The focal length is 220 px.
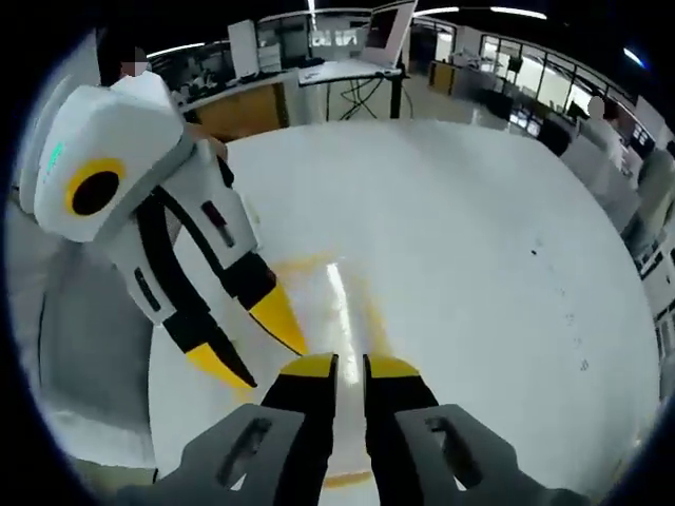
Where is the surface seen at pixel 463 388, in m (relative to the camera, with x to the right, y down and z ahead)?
(0.123, 0.137, 0.179)

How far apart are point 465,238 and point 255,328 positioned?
0.985 feet

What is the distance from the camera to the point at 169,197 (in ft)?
0.259

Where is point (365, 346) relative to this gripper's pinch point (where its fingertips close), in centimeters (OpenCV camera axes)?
(0.9, 3.6, 8.7)

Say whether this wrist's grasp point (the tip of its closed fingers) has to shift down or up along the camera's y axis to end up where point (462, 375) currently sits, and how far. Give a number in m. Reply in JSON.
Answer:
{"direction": "down", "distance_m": 0.070}

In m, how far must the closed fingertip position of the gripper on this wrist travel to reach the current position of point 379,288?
0.129

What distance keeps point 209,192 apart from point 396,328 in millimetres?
209

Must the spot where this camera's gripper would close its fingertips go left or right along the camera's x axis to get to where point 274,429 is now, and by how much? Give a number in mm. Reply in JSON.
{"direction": "left", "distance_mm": 31}

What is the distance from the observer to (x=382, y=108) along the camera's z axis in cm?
173.0

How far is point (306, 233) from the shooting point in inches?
11.91

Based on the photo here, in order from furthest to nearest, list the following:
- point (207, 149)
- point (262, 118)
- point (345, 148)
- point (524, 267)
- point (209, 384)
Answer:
point (262, 118) > point (345, 148) > point (524, 267) > point (209, 384) > point (207, 149)

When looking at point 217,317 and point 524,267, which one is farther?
point 524,267

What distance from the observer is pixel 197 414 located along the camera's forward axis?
161 mm

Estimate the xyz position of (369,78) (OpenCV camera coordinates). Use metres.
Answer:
(0.062, -0.458, 0.439)

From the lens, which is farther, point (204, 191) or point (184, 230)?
point (184, 230)

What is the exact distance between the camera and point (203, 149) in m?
0.082

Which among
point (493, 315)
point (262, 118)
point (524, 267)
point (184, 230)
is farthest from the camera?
point (262, 118)

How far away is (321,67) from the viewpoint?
0.517 meters

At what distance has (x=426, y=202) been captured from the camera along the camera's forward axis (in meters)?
0.334

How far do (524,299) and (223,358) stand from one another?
33.9cm

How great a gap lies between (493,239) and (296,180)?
342 mm

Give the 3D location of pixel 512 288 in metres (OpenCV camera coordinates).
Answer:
(0.226, 0.043, 0.240)

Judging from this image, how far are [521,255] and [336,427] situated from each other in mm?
343

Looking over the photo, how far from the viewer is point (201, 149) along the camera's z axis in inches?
3.22

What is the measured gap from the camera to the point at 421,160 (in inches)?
16.14

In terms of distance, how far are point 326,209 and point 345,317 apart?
0.169 m

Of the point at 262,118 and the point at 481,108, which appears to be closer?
the point at 262,118
